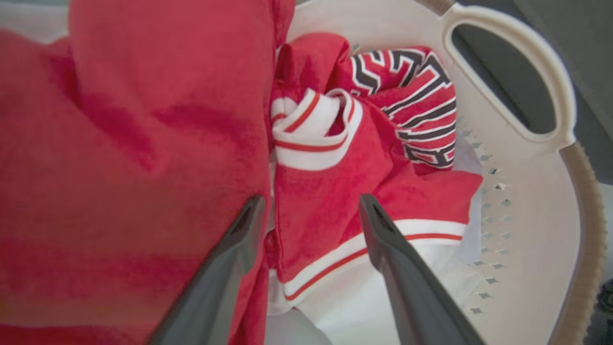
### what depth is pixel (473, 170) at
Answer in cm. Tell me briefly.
Pixel (473, 170) sits 18.6 cm from the camera.

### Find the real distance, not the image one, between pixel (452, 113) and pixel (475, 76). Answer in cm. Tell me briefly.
The real-world distance between pixel (452, 113) and pixel (475, 76) is approximately 3.2 cm.

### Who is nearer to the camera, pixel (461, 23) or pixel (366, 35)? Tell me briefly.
Measured from the camera, the closer of pixel (461, 23) and pixel (366, 35) is pixel (461, 23).

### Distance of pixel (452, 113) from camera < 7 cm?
No.

